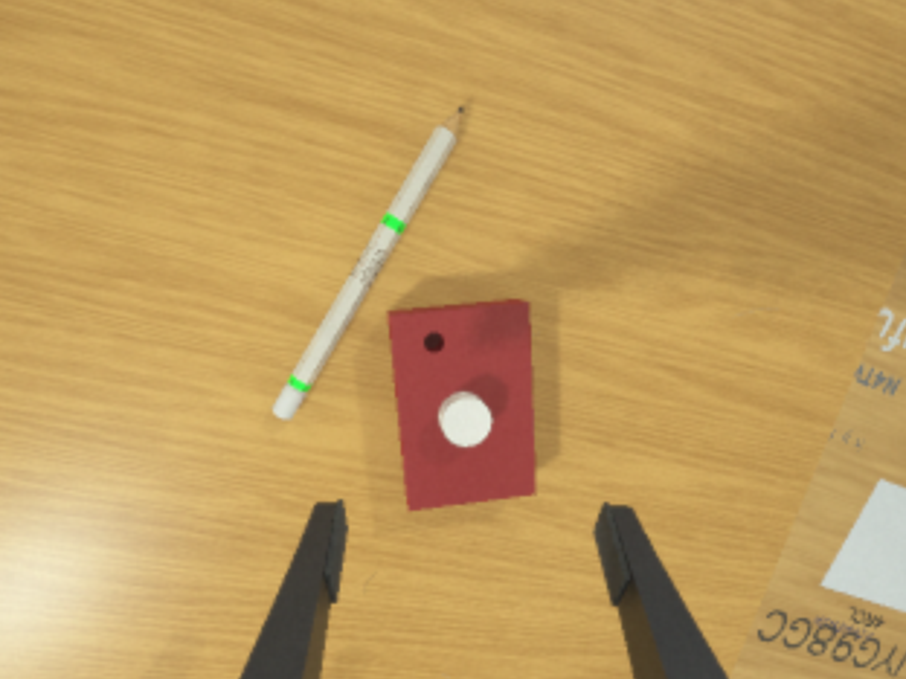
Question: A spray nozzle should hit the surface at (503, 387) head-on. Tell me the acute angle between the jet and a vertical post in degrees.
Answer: 0

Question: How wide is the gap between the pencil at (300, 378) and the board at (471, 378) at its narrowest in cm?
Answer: 1

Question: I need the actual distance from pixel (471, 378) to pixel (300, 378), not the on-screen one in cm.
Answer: 6

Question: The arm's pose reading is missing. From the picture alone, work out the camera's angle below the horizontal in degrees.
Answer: 78

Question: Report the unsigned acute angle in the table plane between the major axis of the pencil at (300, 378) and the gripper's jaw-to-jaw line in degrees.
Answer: 59

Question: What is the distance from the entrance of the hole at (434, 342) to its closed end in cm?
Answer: 1

